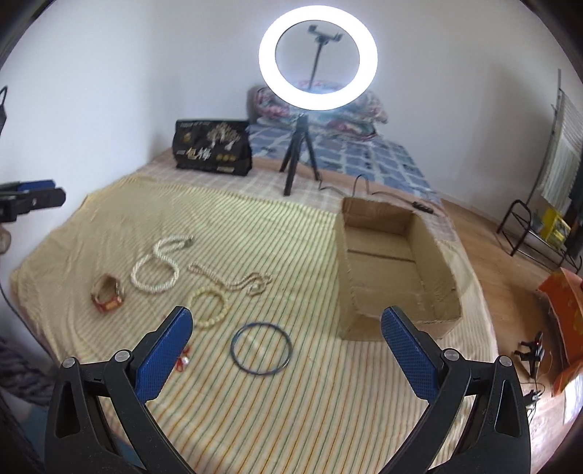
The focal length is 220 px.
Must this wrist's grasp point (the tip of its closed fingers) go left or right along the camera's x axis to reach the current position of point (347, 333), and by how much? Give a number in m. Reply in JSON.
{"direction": "right", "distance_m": 0.071}

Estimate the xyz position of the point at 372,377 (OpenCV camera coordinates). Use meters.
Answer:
(0.101, 0.159, 0.217)

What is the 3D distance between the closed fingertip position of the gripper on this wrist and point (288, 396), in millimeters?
145

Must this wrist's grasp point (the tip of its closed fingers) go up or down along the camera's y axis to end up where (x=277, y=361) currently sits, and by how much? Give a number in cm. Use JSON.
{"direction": "down", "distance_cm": 9.9}

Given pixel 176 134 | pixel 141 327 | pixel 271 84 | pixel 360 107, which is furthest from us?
pixel 360 107

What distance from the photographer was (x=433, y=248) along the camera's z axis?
0.33 meters

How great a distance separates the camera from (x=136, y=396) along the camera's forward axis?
43 mm

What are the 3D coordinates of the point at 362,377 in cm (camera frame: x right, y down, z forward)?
(8.8, 15.7, 21.7)

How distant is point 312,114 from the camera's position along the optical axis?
110.1 centimetres

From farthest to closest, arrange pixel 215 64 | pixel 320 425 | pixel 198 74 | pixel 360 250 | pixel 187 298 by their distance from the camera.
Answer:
pixel 215 64
pixel 198 74
pixel 360 250
pixel 187 298
pixel 320 425

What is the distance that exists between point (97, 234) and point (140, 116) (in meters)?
0.41

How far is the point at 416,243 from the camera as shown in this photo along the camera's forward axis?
0.38 m

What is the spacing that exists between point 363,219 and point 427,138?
4.925 feet

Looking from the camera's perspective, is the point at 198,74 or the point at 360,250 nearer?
the point at 360,250

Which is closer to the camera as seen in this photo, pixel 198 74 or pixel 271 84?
pixel 271 84

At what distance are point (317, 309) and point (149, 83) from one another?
773 millimetres

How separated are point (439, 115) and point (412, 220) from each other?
4.889ft

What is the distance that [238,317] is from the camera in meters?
0.27

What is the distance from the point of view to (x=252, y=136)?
99.8 centimetres

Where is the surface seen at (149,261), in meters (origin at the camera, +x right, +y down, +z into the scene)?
(-0.224, 0.031, 0.318)

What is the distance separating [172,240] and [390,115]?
167.2cm

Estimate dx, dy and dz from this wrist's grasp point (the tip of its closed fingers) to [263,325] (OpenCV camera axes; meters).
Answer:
(-0.030, 0.066, 0.136)

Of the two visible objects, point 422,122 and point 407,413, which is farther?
point 422,122

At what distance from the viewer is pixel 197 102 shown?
736mm

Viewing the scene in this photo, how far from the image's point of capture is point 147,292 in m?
0.28

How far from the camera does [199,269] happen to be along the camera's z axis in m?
0.32

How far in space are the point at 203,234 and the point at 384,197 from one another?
18.82 inches
